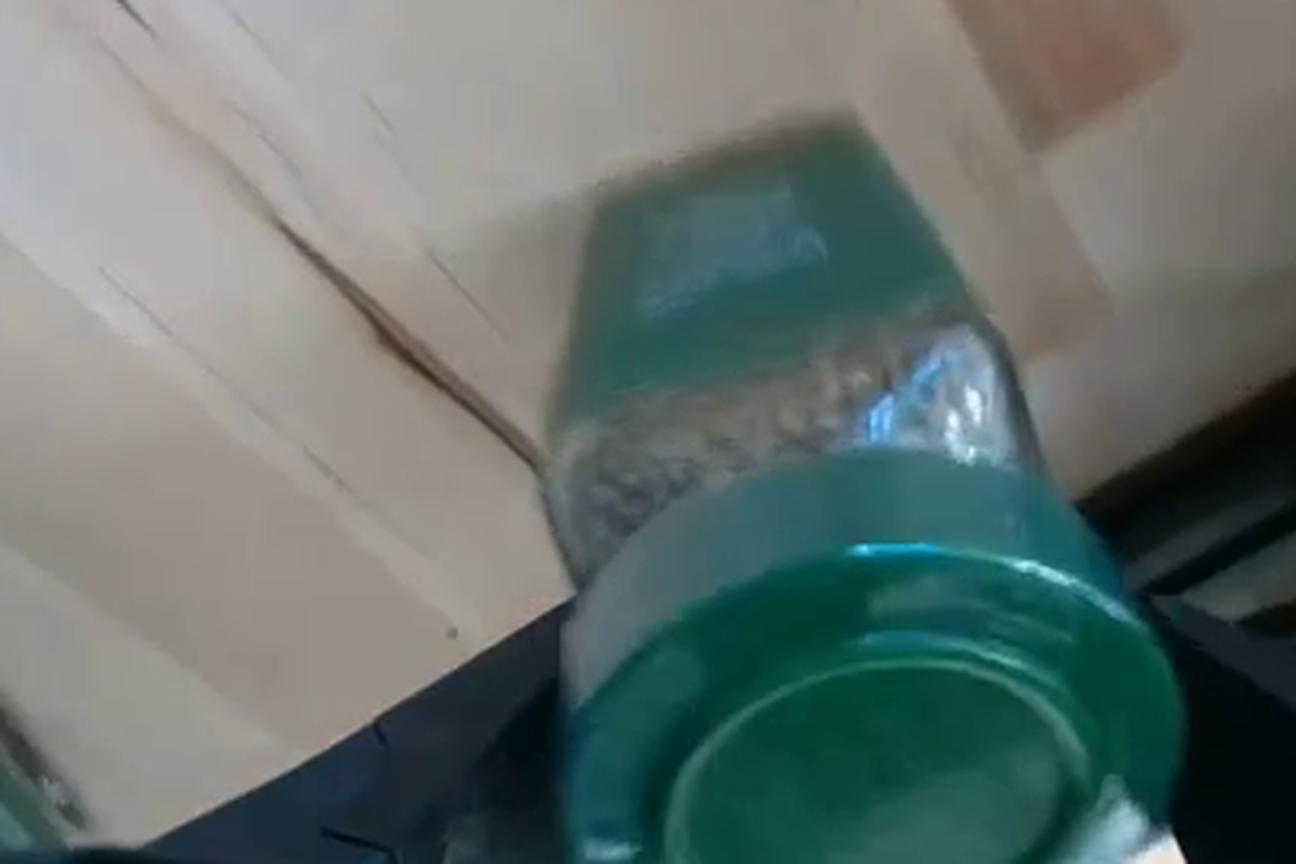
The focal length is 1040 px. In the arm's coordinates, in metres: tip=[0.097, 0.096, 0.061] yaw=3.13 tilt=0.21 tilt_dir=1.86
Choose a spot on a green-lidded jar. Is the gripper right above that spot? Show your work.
Green-lidded jar: pixel (814, 648)
Spot straight below the gripper: (885, 632)
Offset right in the picture ≈ -0.010 m
Offset up in the picture ≈ 0.026 m
Picture right, in the arm's axes = (cos(yaw), sin(yaw)) = (cos(3.13), sin(3.13)) = (-1.000, 0.012)
Picture up, in the arm's axes = (-sin(yaw), cos(yaw)) = (-0.012, -1.000)
Move = offset right * picture right + offset up * picture up = -0.010 * (-1.000, 0.012) + 0.026 * (-0.012, -1.000) = (0.010, -0.026) m
Goal = tip + move = (0.097, 0.096) + (0.010, -0.026) = (0.107, 0.070) m
Distance to move = sqrt(0.010^2 + (-0.026)^2) = 0.028 m
Lined up (within 0.02 m)? 0.028 >= 0.02, so no
